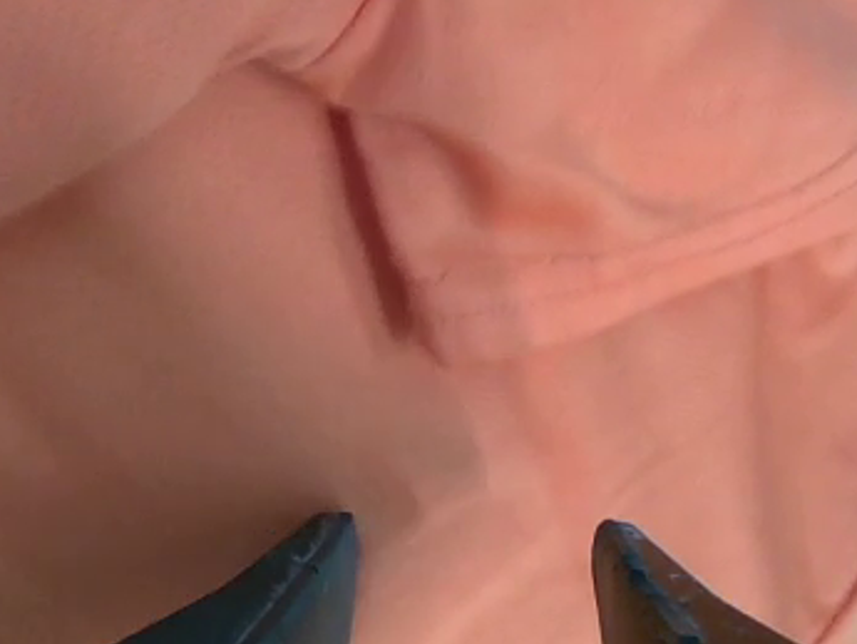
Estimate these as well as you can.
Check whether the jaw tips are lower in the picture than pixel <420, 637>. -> No.
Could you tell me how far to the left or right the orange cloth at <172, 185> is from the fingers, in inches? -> Something like 1.4 inches left.
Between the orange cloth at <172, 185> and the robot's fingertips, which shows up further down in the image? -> In the image, the robot's fingertips appear further down.
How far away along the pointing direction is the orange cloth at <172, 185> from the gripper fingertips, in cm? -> Estimated 1.7 centimeters.
